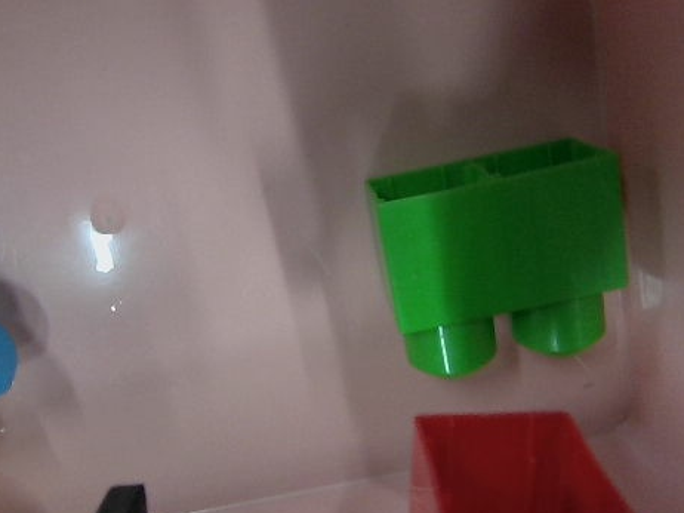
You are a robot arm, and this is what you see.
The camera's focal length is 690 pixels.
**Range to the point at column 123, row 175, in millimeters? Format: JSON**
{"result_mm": 204}

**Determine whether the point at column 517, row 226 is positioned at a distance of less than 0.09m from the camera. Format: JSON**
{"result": false}

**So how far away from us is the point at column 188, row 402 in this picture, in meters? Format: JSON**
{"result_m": 0.228}

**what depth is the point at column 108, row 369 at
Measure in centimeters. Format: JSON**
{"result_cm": 22.2}

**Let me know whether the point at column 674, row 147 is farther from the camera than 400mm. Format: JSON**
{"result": false}

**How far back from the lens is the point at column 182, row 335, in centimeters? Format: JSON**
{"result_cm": 22.0}

